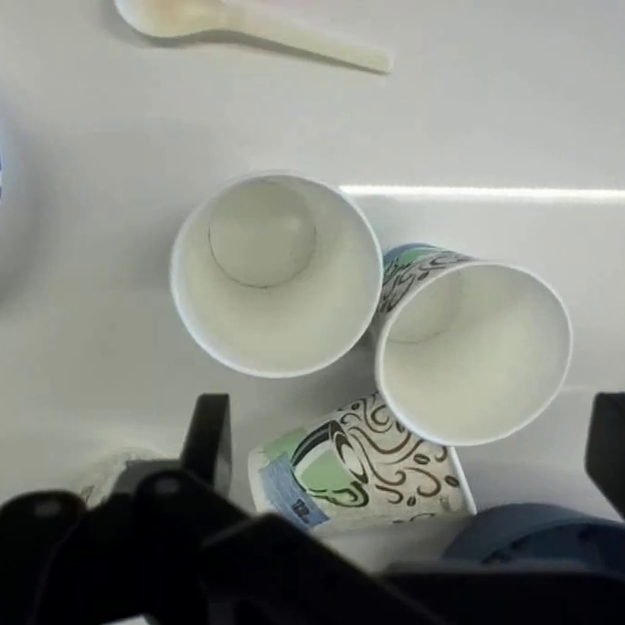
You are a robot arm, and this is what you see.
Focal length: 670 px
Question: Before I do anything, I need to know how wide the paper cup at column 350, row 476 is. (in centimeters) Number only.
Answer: 6.9

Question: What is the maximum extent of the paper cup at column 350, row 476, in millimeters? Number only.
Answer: 116

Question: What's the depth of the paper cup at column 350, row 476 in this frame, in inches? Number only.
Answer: 14.5

